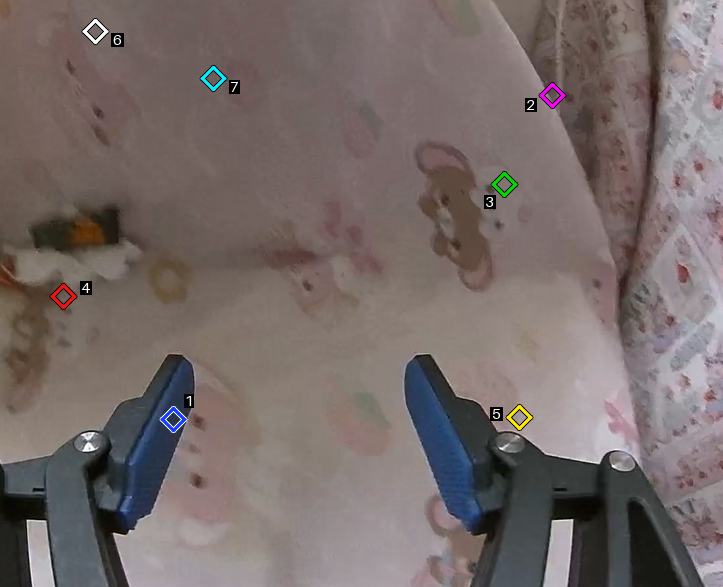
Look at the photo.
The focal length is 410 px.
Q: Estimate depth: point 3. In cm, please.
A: Roughly 22.4cm.
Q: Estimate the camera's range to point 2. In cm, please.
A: Roughly 30.2cm.
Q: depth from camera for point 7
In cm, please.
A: Roughly 15.0cm.
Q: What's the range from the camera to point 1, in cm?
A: Roughly 9.2cm.
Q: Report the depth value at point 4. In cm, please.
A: Roughly 19.5cm.
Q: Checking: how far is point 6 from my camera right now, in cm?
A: Roughly 12.4cm.
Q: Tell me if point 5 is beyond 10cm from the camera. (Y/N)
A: Y.
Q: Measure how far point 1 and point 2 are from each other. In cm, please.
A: Roughly 36.6cm.
